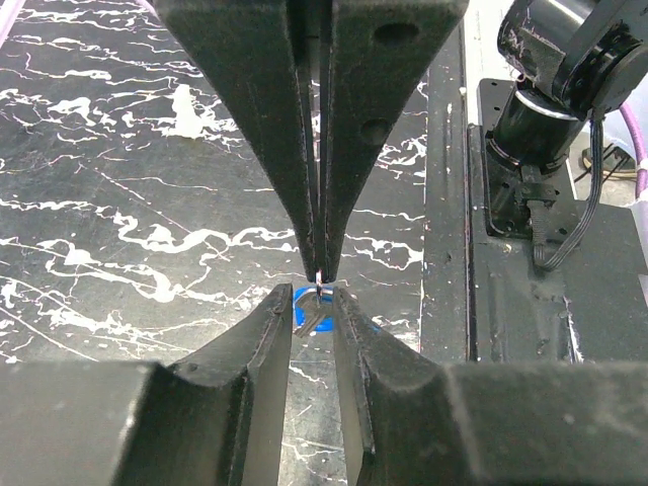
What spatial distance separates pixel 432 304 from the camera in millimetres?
280

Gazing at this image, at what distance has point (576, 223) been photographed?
1.006 ft

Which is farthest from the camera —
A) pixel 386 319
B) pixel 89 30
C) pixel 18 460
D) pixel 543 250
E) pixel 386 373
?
pixel 89 30

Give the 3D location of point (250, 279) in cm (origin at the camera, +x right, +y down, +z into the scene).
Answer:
(-4.7, 2.4, 28.4)

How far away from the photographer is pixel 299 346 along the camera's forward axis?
0.257m

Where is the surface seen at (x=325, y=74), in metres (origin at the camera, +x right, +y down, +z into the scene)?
(0.002, -0.037, 0.084)

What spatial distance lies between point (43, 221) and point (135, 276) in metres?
0.101

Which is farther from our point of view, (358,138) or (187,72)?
(187,72)

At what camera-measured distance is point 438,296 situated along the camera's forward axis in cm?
28.4

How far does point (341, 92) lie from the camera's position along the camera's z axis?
8.5 centimetres

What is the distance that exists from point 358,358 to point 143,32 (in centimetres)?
52.2

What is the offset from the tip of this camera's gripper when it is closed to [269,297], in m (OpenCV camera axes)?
(-0.013, -0.002, -0.022)

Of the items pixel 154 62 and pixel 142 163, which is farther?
pixel 154 62

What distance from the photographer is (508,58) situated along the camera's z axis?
0.928 ft

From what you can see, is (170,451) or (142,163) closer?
(170,451)

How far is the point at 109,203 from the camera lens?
0.323 metres

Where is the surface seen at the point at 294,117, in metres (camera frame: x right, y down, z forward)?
(-0.005, -0.030, 0.093)

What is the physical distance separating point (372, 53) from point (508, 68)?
1.465ft

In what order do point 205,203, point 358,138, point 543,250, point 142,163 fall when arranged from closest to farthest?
point 358,138 → point 543,250 → point 205,203 → point 142,163

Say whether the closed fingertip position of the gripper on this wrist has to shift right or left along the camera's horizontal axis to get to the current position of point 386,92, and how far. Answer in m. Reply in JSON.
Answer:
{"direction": "right", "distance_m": 0.017}

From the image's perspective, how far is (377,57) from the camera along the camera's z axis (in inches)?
2.93

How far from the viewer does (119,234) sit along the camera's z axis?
0.305 metres

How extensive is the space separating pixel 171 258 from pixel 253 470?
240mm

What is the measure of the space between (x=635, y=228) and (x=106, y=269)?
1.341ft

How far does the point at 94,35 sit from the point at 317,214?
0.487 meters

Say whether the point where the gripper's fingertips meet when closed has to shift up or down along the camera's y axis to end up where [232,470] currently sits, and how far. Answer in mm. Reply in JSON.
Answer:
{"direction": "down", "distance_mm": 20}

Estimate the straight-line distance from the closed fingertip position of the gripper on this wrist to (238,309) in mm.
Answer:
135
